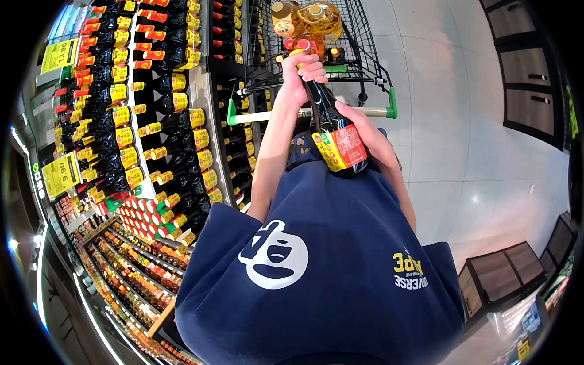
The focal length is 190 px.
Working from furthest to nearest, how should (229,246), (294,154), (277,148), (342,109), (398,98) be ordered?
(398,98) → (294,154) → (277,148) → (342,109) → (229,246)

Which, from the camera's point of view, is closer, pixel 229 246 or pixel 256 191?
pixel 229 246

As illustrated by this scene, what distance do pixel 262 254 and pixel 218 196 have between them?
0.60m

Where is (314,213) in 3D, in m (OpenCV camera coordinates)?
(0.031, 0.044, 0.265)

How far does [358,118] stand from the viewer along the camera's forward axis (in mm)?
299

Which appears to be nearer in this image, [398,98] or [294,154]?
[294,154]

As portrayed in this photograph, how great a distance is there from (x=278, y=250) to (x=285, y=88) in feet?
0.94

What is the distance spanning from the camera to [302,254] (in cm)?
21.8

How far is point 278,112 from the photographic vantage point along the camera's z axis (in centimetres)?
35.6

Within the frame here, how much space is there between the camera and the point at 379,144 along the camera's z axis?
0.31 m

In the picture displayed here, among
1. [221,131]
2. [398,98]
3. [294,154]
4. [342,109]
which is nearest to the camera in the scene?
[342,109]

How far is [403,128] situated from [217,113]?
4.212ft

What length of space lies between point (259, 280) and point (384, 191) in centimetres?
26.3

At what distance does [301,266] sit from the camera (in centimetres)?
20.6

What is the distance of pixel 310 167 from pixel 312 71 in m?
0.18

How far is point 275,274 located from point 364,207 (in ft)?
0.56

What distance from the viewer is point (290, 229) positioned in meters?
0.25

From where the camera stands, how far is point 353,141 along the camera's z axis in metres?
0.32

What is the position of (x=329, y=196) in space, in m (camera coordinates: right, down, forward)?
(0.059, 0.022, 0.291)

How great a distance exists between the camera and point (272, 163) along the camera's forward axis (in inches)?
15.26

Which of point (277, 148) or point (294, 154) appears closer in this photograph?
point (277, 148)

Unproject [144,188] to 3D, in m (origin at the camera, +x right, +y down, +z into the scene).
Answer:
(-0.680, 0.027, 0.674)

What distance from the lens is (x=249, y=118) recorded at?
1.898ft
